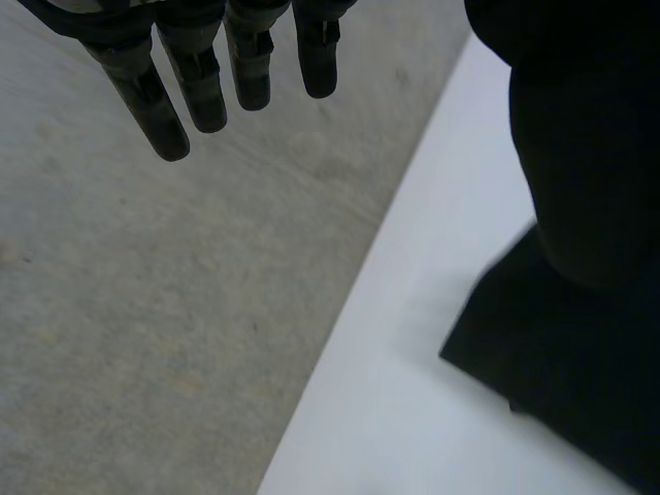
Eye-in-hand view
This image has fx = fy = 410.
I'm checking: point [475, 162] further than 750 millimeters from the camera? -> no
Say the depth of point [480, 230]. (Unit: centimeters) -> I'd say 35.9 centimeters.
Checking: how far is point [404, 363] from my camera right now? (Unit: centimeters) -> Close to 36.8 centimeters.
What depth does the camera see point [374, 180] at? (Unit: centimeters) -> I'd estimate 59.3 centimeters.
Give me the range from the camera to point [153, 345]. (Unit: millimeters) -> Approximately 503 millimeters.
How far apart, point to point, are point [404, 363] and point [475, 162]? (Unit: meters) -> That's roughly 0.221 meters.
